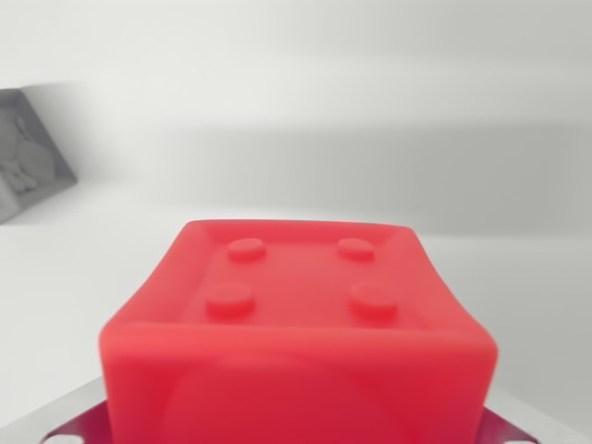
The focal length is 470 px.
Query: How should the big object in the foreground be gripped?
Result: By two opposite sides, gently and evenly.
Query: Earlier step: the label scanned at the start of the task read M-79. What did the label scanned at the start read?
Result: M-79
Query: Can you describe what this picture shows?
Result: A close-up of a red block with four round bumps on top, in front of a pale surface with a grey container off to one side.
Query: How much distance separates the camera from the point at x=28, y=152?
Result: approx. 222mm
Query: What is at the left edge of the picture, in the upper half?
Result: It is a grey, open-looking container with some pale, rounded shapes inside, partly cut off by the edge.
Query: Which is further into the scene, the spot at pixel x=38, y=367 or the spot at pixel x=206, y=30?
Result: the spot at pixel x=38, y=367
